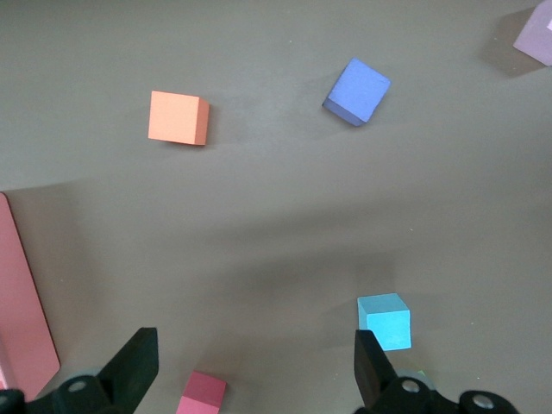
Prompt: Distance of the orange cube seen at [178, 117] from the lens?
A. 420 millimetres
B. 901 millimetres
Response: A

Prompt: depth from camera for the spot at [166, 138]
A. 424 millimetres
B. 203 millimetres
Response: A

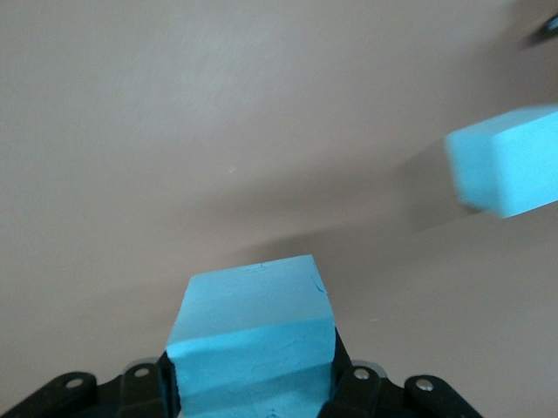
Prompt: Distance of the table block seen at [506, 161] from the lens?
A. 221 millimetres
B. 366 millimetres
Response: A

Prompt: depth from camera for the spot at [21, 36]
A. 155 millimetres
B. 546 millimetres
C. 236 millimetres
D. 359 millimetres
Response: C

